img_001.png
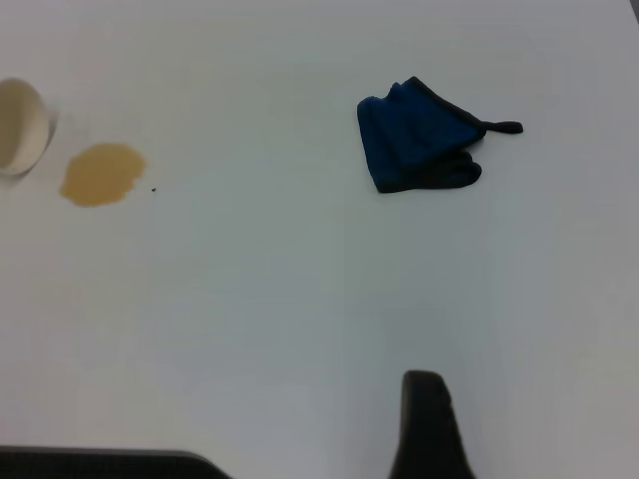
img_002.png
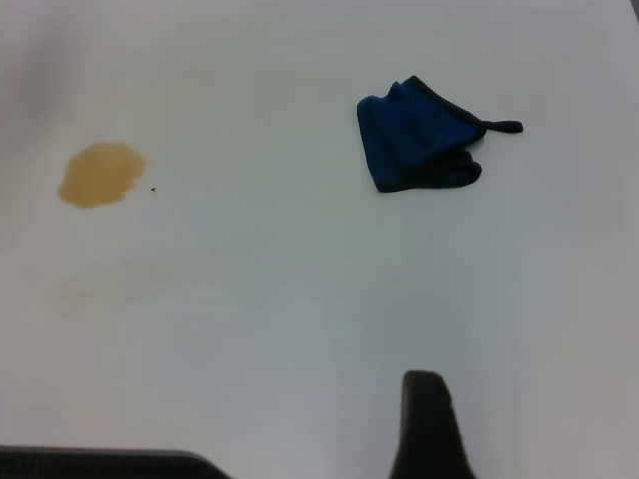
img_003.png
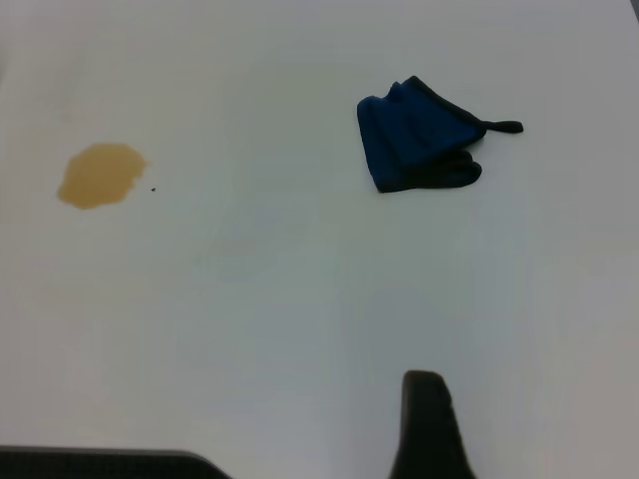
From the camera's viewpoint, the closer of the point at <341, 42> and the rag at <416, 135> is the rag at <416, 135>.
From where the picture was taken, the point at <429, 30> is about 71.3 cm away.
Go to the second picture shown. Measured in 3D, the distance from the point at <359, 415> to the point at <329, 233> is 17.1 cm.
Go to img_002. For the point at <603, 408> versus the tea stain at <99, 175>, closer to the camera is the point at <603, 408>.
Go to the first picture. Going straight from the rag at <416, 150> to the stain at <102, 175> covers 30.9 cm.
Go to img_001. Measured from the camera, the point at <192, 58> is 70.1 cm away.
